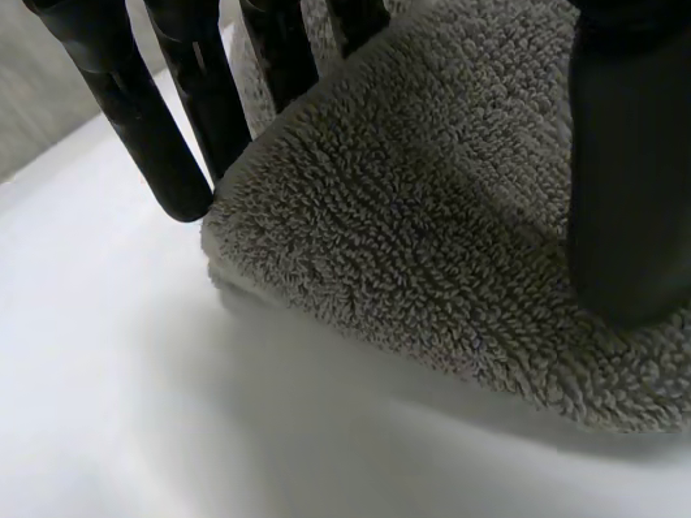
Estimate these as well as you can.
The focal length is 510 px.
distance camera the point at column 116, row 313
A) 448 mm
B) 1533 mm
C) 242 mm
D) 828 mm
C)

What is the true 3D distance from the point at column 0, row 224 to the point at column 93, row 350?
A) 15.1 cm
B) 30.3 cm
B)

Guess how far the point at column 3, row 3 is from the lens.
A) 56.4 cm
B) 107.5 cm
A)

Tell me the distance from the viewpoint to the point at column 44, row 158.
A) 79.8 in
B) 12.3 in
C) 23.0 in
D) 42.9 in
C)

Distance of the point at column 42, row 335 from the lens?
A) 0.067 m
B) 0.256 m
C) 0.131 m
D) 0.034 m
B)

